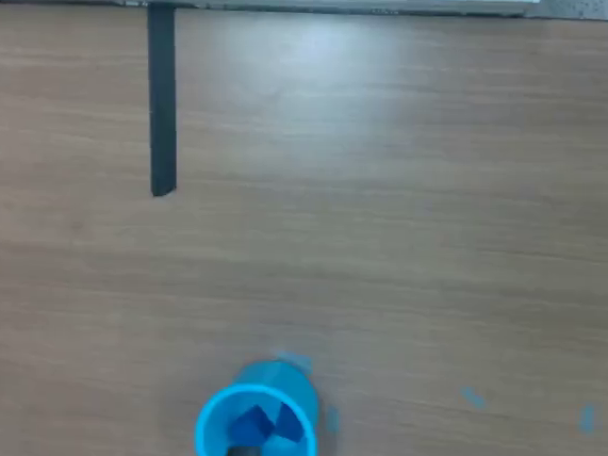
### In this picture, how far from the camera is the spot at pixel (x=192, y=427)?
Around 61.1 centimeters.

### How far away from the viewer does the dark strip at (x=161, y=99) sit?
Around 56.0 centimeters.

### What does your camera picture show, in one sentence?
It shows a wood-grain surface seen from above, with a blue cup of small blue blocks near the bottom and a dark strip coming in from the top.

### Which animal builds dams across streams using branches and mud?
Beavers build dams out of branches and mud.

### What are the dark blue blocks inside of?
The blue cup.

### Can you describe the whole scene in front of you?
I'm looking down at a brown wood-grain surface with a bright patch of reflected light near the top. A blue cup holding darker blue blocks is at the bottom, with a few faint blue marks on the surface around it. A dark strip reaches down from the top edge, where a pale strip of something runs along the border.

